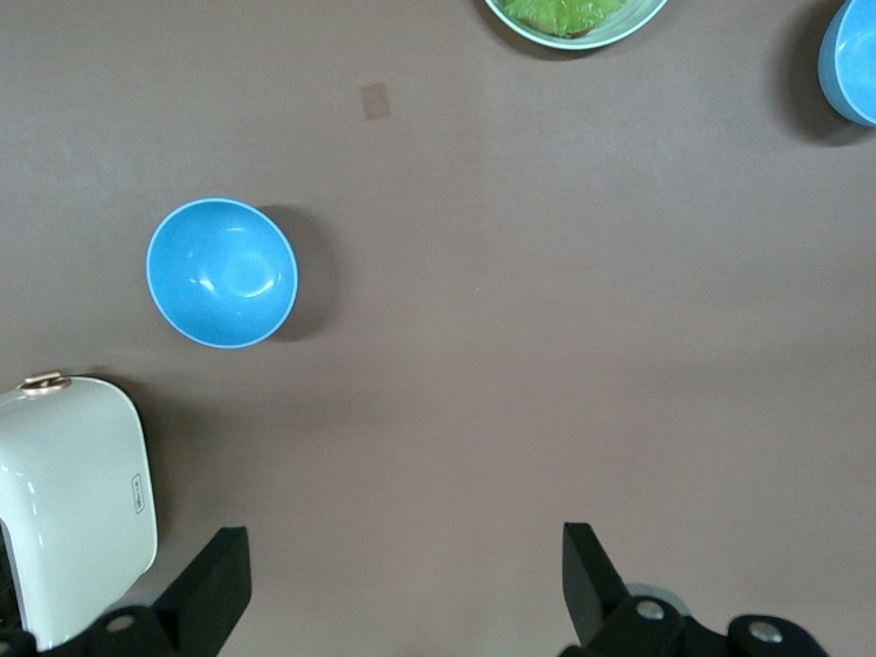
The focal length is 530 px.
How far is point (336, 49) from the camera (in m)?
0.483
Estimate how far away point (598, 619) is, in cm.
11.4
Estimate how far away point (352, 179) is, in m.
0.508
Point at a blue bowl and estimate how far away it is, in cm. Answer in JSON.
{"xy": [221, 263], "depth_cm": 51.5}
